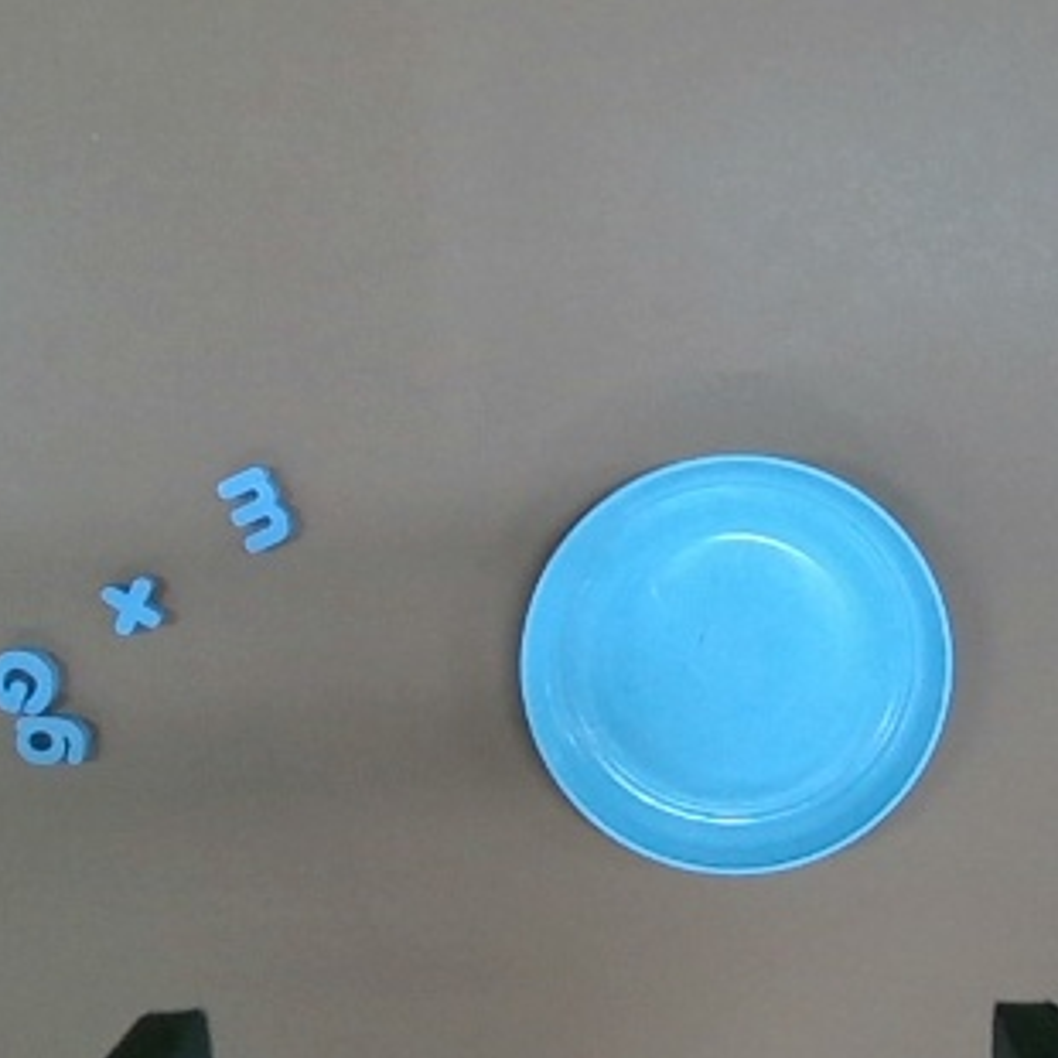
In a left-to-right scan of the image, is the blue plate located at <738, 653> met after or before the midpoint?
After
Sliding the camera sideways to get the small blue x-shaped letter located at <131, 609> out of the shot quickest, which way should it move, left or right?
Right
Does moving the small blue x-shaped letter located at <131, 609> to the image centre require decreasing its x-coordinate?
No
